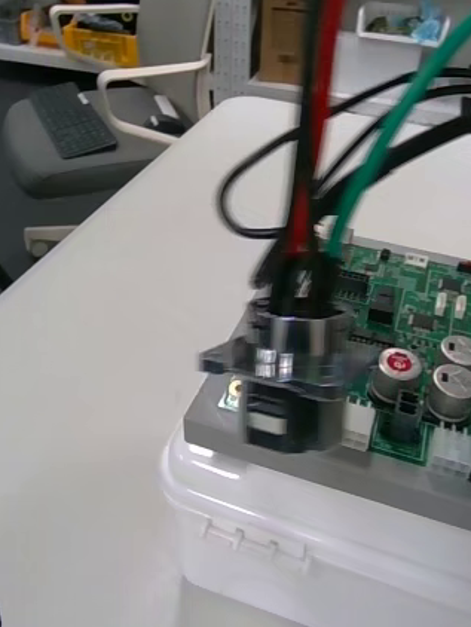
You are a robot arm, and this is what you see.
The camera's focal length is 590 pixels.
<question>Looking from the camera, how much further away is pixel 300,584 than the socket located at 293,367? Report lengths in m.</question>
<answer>0.125 m</answer>
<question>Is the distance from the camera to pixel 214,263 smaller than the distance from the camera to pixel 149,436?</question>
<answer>no</answer>
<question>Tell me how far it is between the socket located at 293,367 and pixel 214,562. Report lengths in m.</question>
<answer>0.183 m</answer>
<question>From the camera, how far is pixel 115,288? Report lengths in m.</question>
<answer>0.538 m</answer>
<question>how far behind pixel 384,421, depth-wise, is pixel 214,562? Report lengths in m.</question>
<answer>0.069 m</answer>
